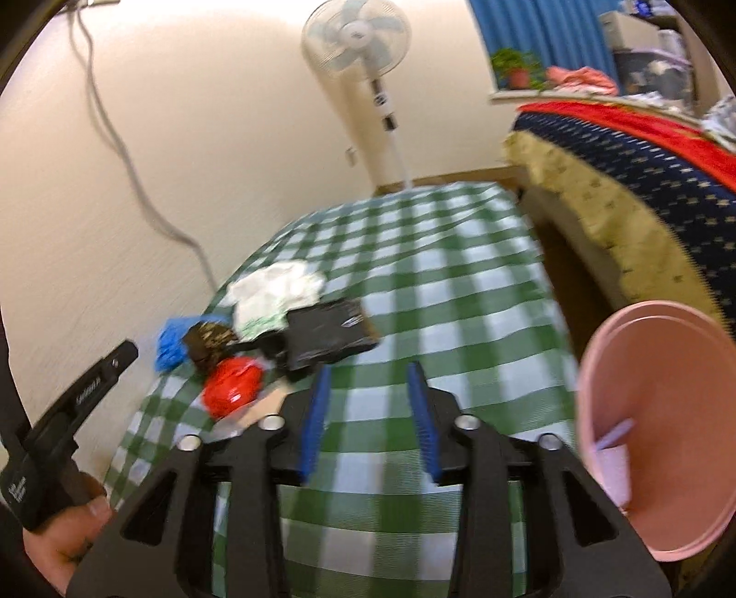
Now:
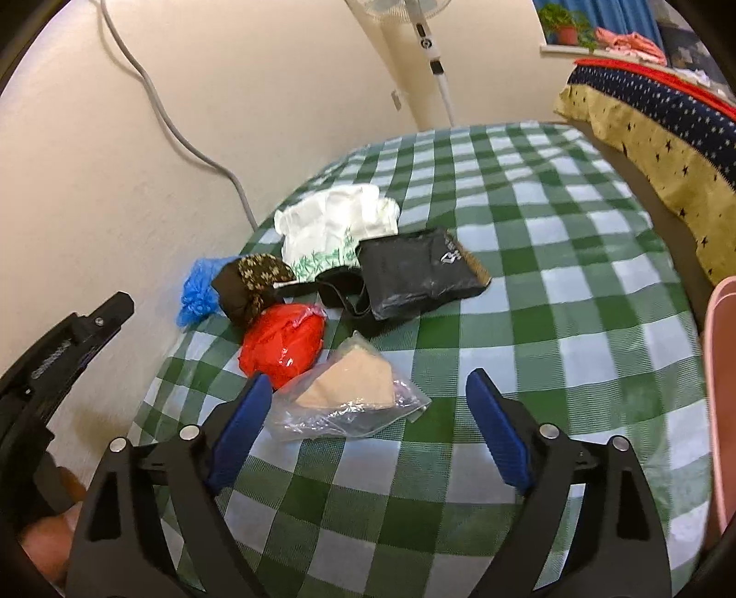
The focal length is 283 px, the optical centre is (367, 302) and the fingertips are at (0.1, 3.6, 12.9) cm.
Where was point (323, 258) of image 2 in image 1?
[263, 322]
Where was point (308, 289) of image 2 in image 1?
[252, 345]
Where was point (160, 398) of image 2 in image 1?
[142, 427]
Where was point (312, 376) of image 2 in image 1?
[248, 407]
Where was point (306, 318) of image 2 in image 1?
[247, 368]
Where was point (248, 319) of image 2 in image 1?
[208, 368]
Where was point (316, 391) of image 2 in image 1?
[251, 416]
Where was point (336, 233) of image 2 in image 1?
[273, 303]
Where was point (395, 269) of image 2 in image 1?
[310, 332]
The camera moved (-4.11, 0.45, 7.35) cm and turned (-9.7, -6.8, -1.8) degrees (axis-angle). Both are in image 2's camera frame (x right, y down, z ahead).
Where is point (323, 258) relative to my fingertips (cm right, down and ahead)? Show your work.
Match in image 1: (263, 322)
Lens distortion: too large to triangulate
Depth ~ 23.6 cm
Right of the camera = (x - centre x) * depth / focal length = (323 - 367) * 23.6 / 283 = -3.7 cm
Down from the camera = (y - centre y) * depth / focal length = (258 - 302) * 23.6 / 283 = -3.7 cm
Offset = (right, down, depth) - fingertips = (-3.7, -3.7, 23.6) - (0.1, 3.6, 12.9) = (-3.8, -7.3, 10.7) cm
If I closed now, would that point be between the fingertips? no
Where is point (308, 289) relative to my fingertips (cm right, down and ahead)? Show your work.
Match in image 1: (252, 345)
Lens distortion: too large to triangulate
Depth ~ 24.7 cm
Right of the camera ~ -5.3 cm
Down from the camera ~ -1.2 cm
Offset = (right, down, depth) - fingertips = (-5.3, -1.2, 24.7) - (0.1, 3.6, 12.9) = (-5.4, -4.8, 11.8) cm
If I closed now, would that point be between the fingertips? no
